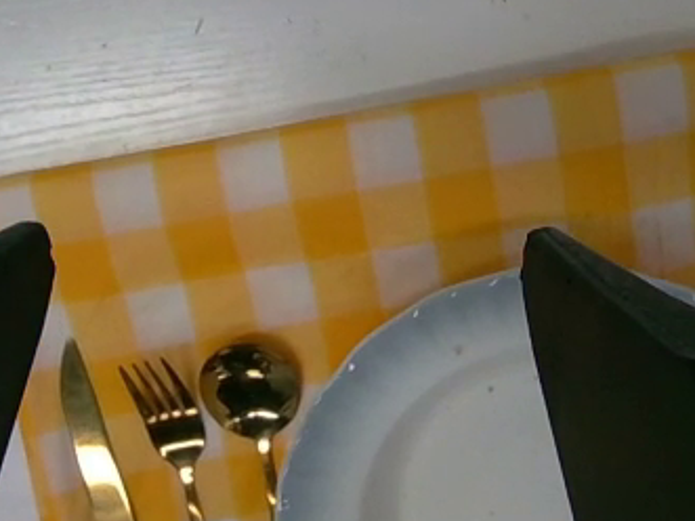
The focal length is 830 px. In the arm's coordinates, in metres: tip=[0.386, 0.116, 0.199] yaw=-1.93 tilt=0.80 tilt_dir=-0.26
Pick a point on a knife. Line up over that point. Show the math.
Knife: pixel (112, 507)
Where the gripper would land: (343, 157)
Gap right in the picture ≈ -0.096 m
Gap up in the picture ≈ -0.150 m
Picture right, in the arm's axes = (cos(yaw), sin(yaw)) = (cos(-1.93), sin(-1.93)) = (-0.352, -0.936)
Picture up, in the arm's axes = (-sin(yaw), cos(yaw)) = (0.936, -0.352)
Move = gap right × picture right + gap up × picture up = -0.096 × (-0.352, -0.936) + (-0.150) × (0.936, -0.352) = (-0.107, 0.143) m
Target = tip + move = (0.386, 0.116) + (-0.107, 0.143) = (0.279, 0.259) m
Distance to move = √((-0.107)² + 0.143²) = 0.179 m
Lined up to begin with (within 0.02 m)? 0.179 ≥ 0.02, so no
